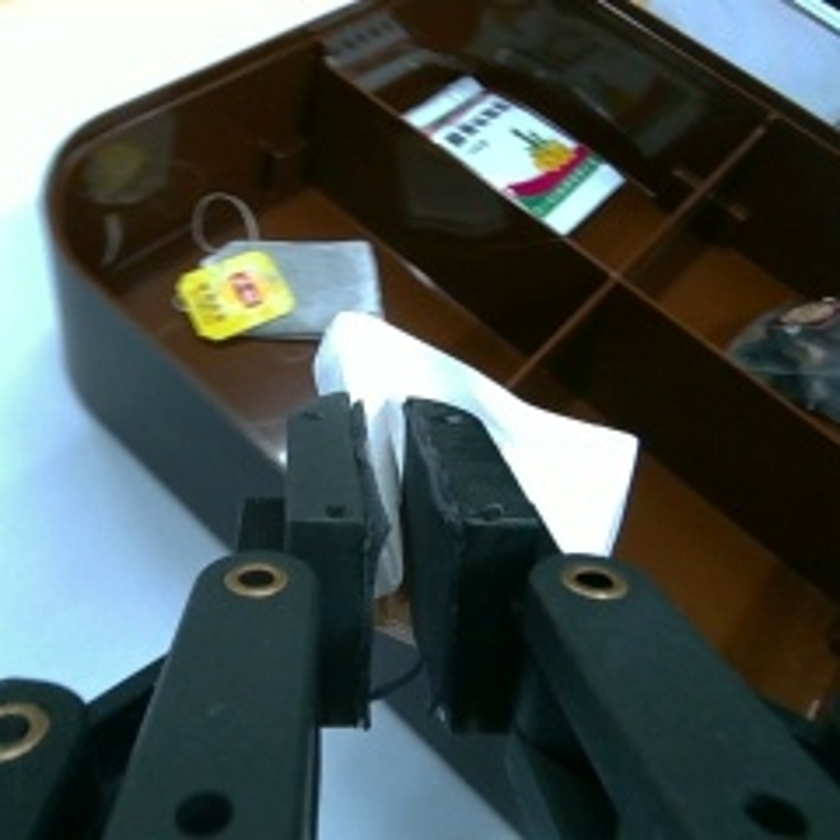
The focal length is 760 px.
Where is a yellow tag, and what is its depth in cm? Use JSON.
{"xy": [232, 292], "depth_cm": 24.6}
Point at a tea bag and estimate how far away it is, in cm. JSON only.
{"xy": [813, 344], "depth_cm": 26.3}
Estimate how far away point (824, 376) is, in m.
0.266
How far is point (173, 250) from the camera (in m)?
0.258
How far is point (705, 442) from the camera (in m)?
0.235
